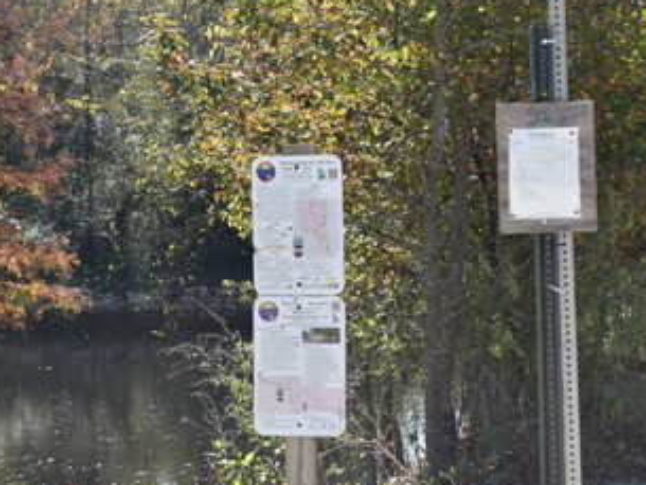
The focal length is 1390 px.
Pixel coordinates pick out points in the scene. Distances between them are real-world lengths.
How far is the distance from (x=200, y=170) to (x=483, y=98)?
2479 mm

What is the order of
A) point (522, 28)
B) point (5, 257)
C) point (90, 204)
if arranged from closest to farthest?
point (522, 28), point (5, 257), point (90, 204)

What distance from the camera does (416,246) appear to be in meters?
9.88

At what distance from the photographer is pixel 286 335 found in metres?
5.23

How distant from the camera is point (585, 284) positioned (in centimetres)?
995

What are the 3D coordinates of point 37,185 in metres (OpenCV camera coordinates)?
(-4.20, -0.84, 20.21)

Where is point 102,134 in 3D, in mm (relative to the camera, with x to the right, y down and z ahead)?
(-6941, -3405, 43444)

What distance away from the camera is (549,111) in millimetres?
5176

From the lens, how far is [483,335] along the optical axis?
10106 mm

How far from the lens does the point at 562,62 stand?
5.31m

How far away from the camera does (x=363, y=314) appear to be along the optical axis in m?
10.5

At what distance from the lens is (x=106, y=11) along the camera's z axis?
48681 mm

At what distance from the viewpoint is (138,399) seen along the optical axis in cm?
2767

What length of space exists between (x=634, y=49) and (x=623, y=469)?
116 inches

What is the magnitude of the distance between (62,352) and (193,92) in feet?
85.2

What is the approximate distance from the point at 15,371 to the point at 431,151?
2458 centimetres

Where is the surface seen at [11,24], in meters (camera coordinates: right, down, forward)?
(-4.69, -3.29, 20.67)

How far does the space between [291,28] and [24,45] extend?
41.1ft

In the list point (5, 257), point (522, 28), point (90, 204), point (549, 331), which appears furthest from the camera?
point (90, 204)

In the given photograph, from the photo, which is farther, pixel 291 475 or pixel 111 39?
pixel 111 39

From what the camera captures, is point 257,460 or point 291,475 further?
point 257,460

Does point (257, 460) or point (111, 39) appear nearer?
point (257, 460)

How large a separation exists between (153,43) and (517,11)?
105 inches
